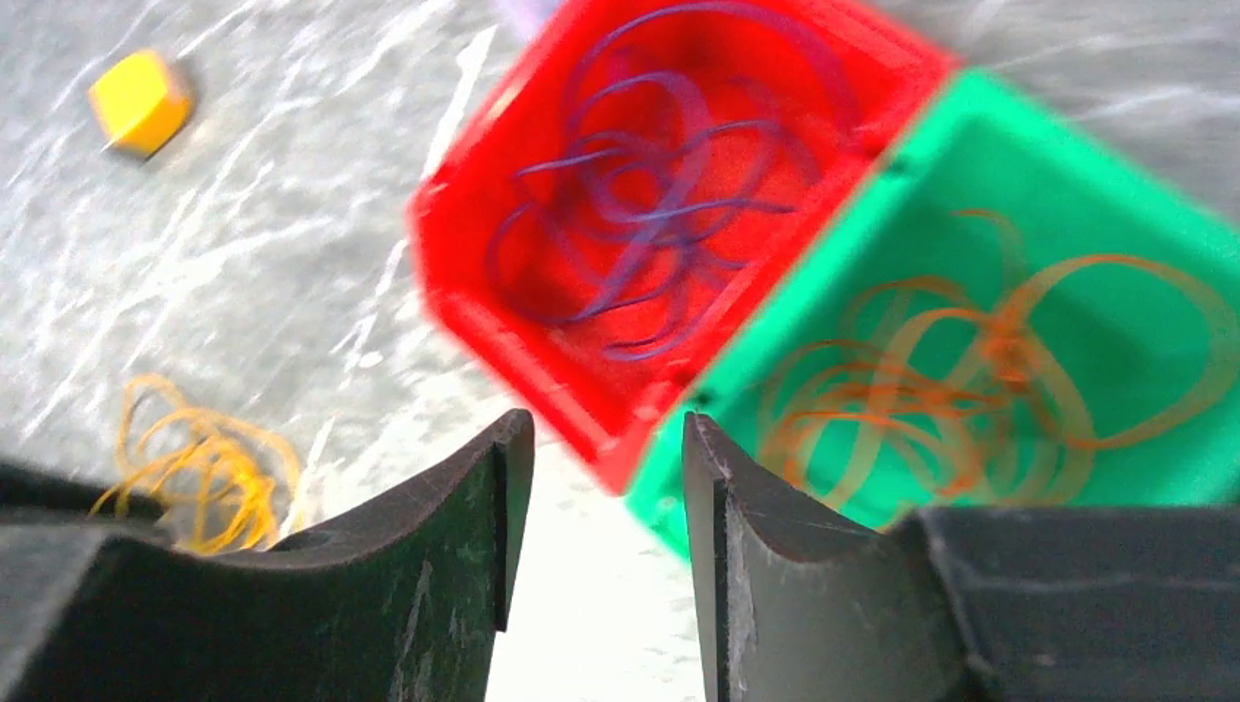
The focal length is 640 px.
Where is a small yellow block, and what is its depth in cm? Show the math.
Position in the image: (139, 94)
Opposite edges: (107, 136), (172, 71)
Size in the image = sqrt((172 - 107)^2 + (136 - 71)^2) = 92 px
True size ≈ 5.1 cm
Distance from the camera = focal length * true size / size in the image = 640 * 5.1 / 92 = 35.5 cm
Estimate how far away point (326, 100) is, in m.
0.34
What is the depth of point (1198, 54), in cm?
23.4
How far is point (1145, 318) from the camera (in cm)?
20.6
